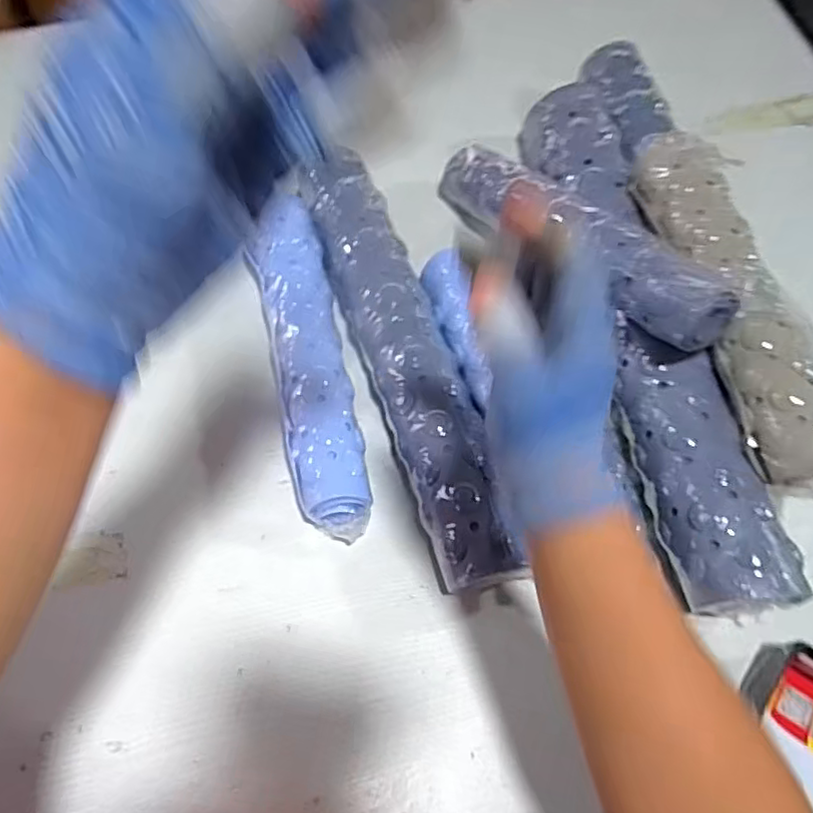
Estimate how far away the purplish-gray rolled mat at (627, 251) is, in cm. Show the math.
Endpoints: (448, 163), (724, 329)
Physical size ≈ 31.4 cm
Size in the image = sqrt((724 - 448)^2 + (329 - 163)^2) = 322 px
Focal length ≈ 640 px
Distance from the camera = focal length * physical size / size in the image = 640 * 31.4 / 322 = 62.4 cm
